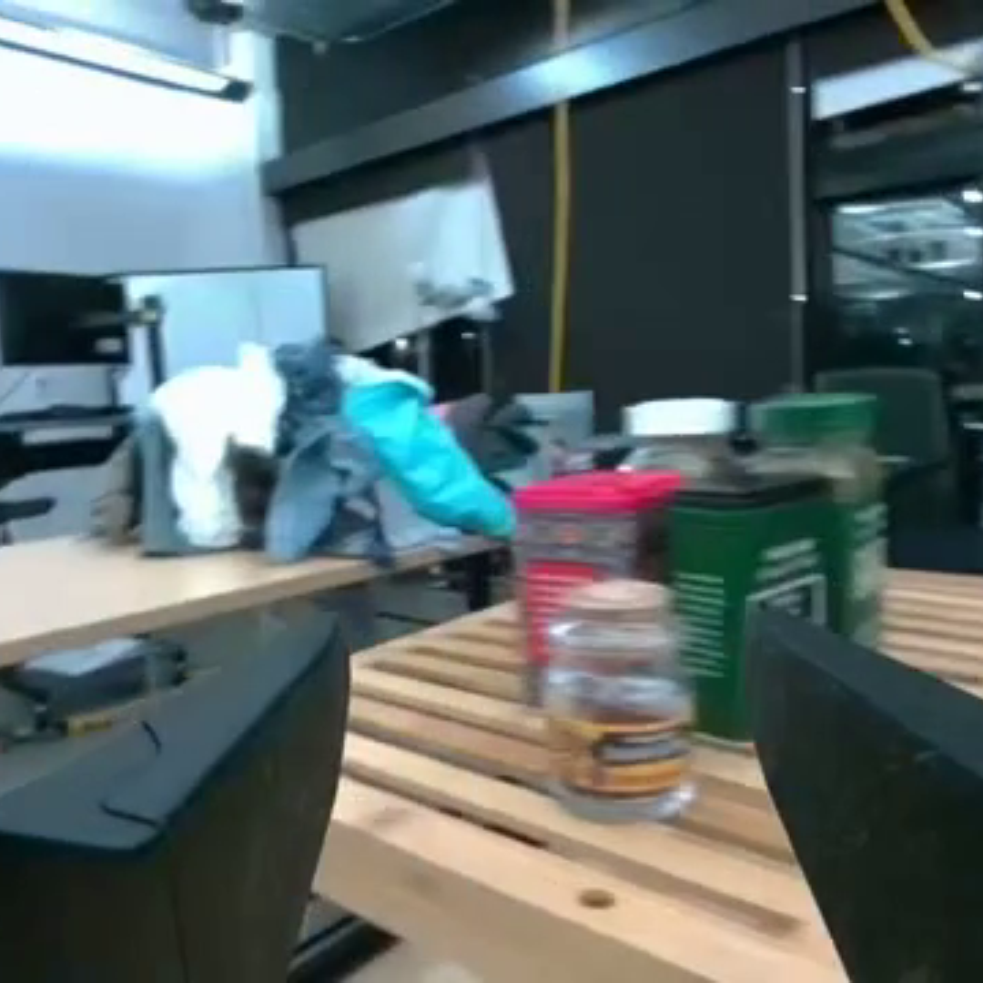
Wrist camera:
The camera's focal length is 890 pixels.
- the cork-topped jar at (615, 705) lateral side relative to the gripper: Right
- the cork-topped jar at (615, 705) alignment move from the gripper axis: Right 1.1 inches and down 3.0 inches
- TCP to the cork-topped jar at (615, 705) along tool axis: 4.2 inches
